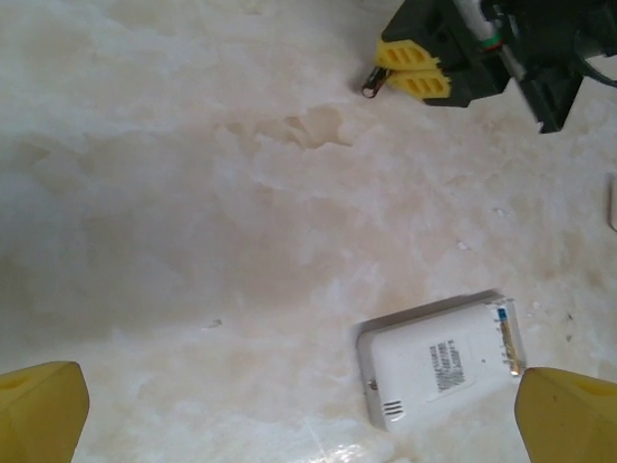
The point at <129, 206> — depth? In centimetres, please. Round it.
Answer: Maybe 20 cm.
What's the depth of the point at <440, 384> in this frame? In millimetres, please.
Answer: About 246 mm.
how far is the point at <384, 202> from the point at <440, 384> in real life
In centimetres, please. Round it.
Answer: Roughly 11 cm.
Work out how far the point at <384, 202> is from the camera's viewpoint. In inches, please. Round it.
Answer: Looks like 11 in.
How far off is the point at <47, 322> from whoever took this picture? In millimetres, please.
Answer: 175 mm.
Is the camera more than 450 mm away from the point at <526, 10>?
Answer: no
